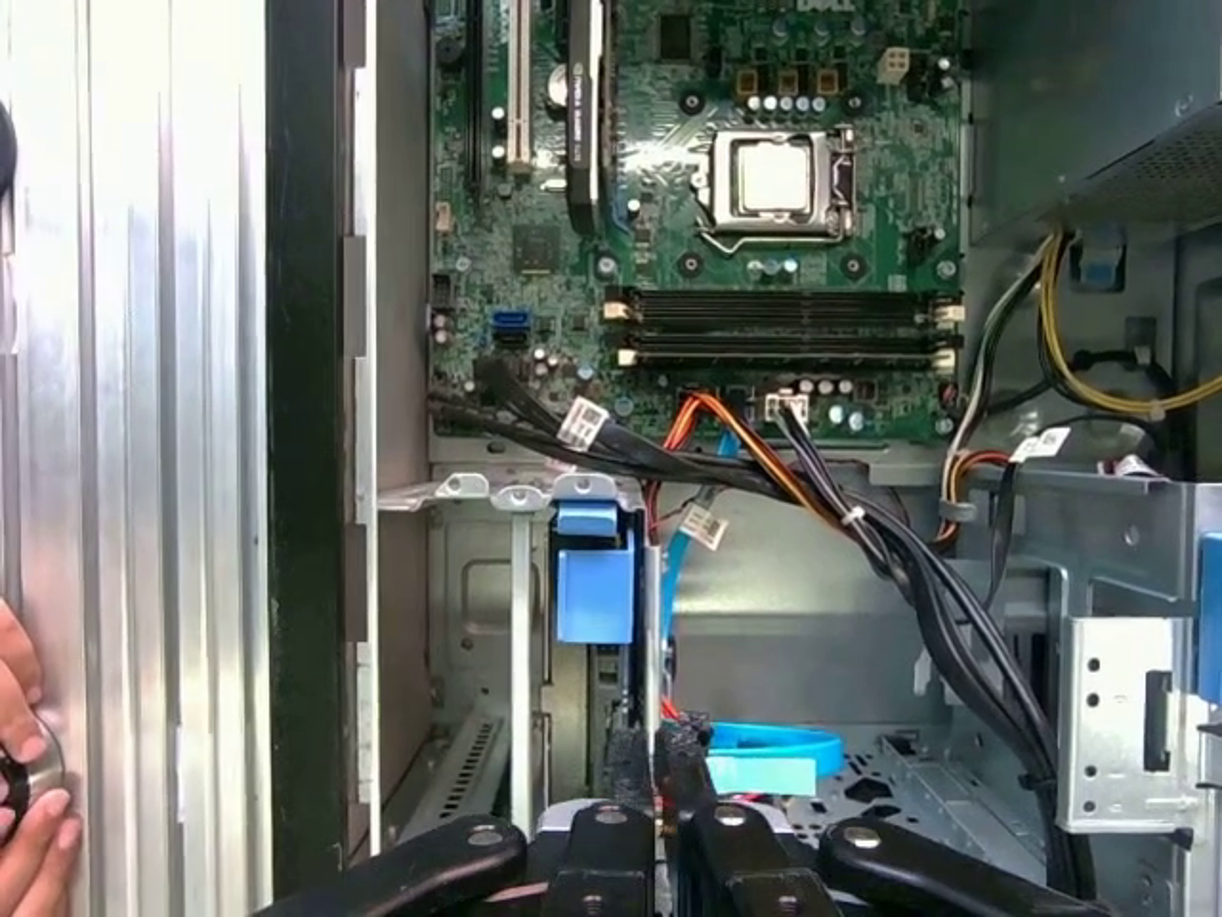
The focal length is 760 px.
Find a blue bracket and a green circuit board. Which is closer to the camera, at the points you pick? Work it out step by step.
Blue bracket: at (596, 577), depth ≈ 21.3 cm
Green circuit board: at (707, 67), depth ≈ 34.5 cm
Depths: 21.3 < 34.5
Answer: blue bracket
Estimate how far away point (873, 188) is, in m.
0.348
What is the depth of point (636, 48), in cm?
34.8
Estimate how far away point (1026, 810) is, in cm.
29.2
